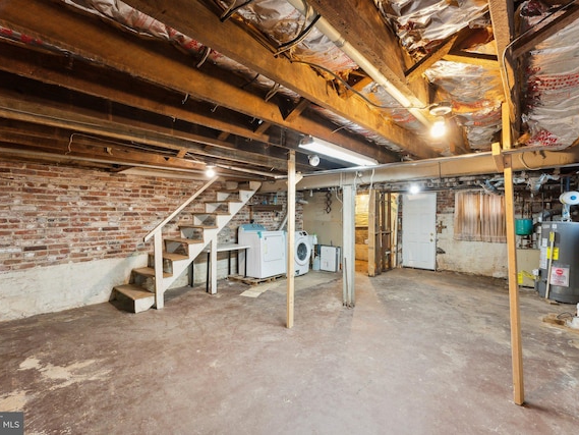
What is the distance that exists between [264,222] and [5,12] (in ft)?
18.1

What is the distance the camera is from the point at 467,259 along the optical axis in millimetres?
6239

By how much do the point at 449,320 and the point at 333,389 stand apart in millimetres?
2209

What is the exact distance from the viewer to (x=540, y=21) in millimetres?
1057

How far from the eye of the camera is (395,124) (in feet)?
8.87

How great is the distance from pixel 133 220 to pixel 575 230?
6759 mm

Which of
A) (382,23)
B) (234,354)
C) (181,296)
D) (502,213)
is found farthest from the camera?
(502,213)

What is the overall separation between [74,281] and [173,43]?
3837mm

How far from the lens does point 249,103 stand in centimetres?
182

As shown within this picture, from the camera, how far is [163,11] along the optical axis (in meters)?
0.94

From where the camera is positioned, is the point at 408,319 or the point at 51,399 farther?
the point at 408,319

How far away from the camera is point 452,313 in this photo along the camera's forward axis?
386 centimetres

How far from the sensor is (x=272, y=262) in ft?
17.7

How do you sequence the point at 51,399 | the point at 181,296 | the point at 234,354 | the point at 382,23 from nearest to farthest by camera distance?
the point at 382,23, the point at 51,399, the point at 234,354, the point at 181,296

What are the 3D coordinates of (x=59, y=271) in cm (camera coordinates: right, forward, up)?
(-310, 365, -73)

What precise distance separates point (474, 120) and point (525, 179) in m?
2.91

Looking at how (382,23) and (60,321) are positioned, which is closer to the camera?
(382,23)

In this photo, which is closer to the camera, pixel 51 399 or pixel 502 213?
pixel 51 399

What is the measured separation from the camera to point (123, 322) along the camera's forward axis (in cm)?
331

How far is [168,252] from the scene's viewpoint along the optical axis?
475 centimetres

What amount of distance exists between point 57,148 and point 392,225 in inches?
252

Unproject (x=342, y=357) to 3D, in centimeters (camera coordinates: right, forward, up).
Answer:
(49, 265, -131)

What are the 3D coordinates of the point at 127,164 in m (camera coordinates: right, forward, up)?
(-2.02, 3.40, 0.66)
